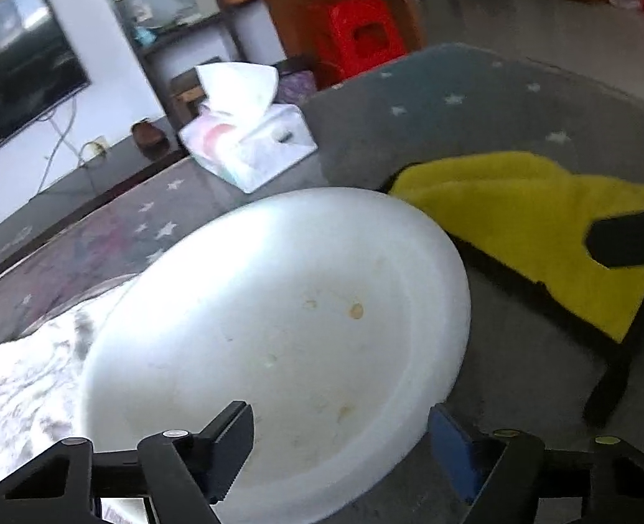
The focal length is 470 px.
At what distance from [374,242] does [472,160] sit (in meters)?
0.124

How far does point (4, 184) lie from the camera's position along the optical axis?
205.1 cm

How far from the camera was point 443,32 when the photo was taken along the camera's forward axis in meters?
2.871

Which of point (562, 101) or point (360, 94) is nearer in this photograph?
point (562, 101)

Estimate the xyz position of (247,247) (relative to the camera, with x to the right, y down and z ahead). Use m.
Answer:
(-0.049, -0.010, 0.303)

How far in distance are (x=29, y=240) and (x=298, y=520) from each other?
2046mm

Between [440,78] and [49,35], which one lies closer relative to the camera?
[440,78]

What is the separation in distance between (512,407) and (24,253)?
2.082m

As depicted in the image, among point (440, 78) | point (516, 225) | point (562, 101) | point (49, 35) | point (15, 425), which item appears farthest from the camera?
point (49, 35)

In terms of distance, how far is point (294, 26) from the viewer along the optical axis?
215.8cm

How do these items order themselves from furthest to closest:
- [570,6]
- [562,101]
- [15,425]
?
[570,6] > [562,101] > [15,425]

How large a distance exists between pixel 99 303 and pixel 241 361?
20.1 centimetres

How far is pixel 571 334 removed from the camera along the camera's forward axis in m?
0.218

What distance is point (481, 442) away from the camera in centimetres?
9.2

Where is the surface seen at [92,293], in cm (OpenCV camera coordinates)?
(-22.1, 2.6, 40.8)

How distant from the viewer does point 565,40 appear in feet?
7.605

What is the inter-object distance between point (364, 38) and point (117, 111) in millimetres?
1283

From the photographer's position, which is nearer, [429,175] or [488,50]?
[429,175]

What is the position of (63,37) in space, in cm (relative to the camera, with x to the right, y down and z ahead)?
(-124.5, -109.9, 180.1)

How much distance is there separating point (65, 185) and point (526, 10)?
3.346m

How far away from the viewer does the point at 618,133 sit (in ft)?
1.108

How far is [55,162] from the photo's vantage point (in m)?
2.130

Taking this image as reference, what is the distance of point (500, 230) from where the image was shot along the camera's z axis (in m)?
0.268
